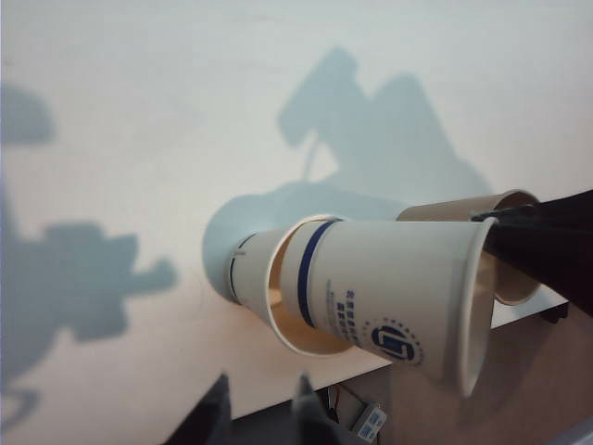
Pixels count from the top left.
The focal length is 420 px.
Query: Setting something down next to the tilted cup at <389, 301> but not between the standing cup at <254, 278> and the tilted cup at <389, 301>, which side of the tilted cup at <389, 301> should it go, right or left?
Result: right
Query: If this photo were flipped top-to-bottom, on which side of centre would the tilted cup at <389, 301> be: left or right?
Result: right
